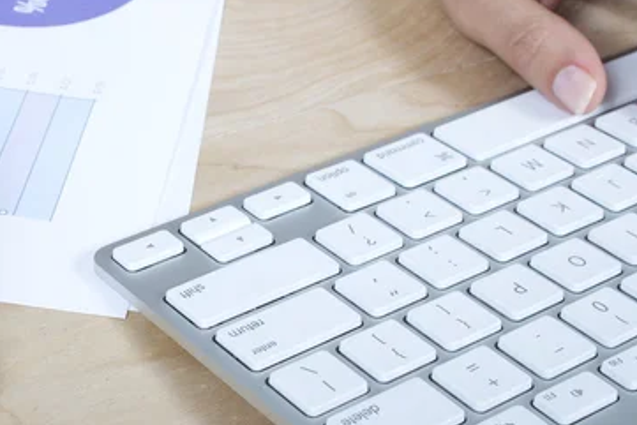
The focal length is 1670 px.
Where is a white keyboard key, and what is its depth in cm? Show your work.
Pixel: (251, 283)
Endpoints: (175, 309), (329, 256)
Apparent size = sqrt((329 - 175)**2 + (309 - 256)**2) = 163 px
Actual size ~ 4.3 cm
Distance = focal length * actual size / apparent size = 1670 * 4.3 / 163 = 44.1 cm
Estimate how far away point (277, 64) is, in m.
0.554
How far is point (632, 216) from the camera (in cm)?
45.7
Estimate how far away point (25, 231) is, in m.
0.481
